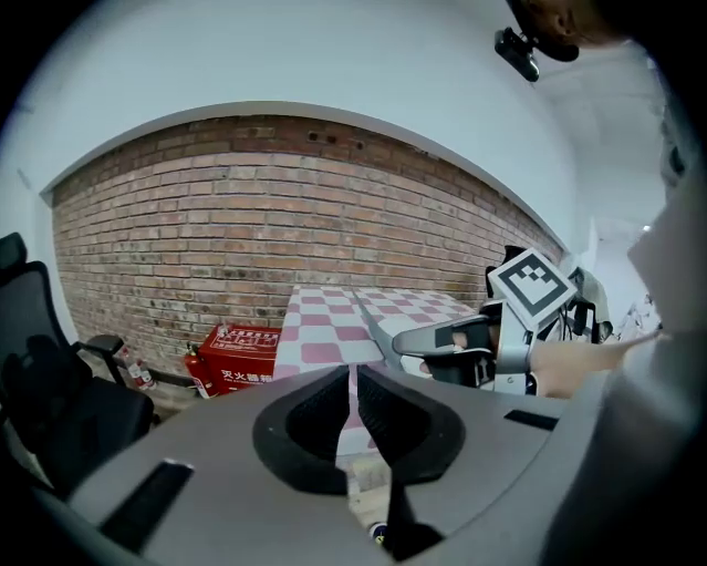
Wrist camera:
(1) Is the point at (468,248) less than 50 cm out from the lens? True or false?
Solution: false
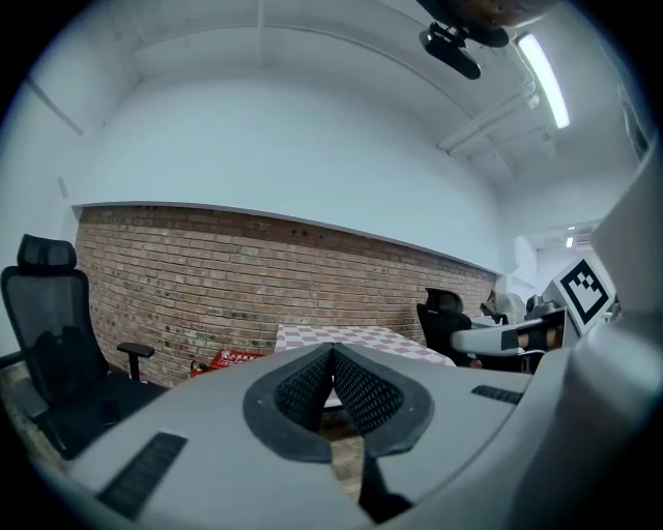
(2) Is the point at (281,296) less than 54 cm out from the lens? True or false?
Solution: false
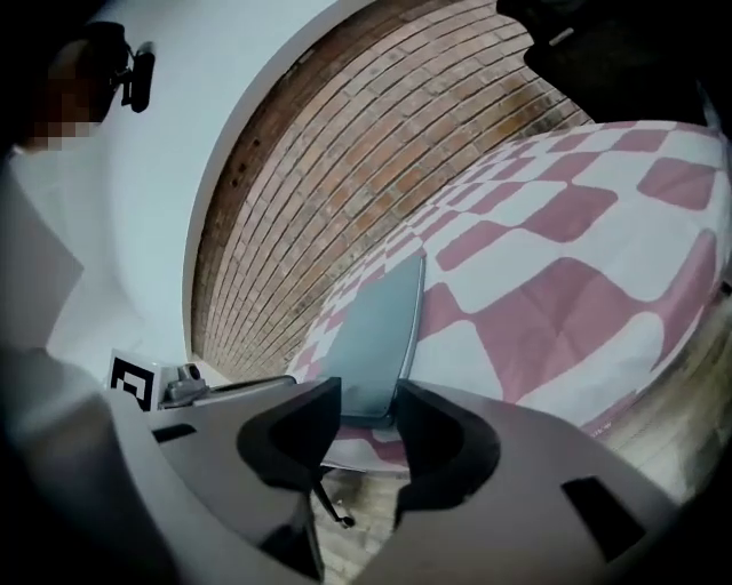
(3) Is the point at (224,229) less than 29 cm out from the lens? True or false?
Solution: false
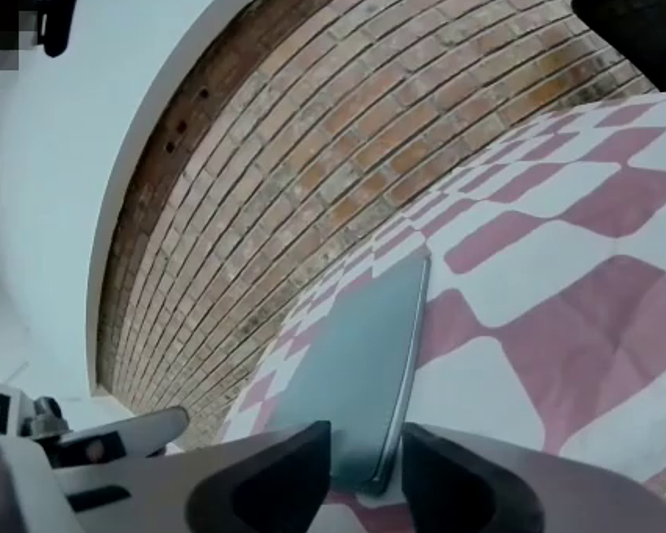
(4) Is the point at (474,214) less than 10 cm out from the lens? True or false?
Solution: false
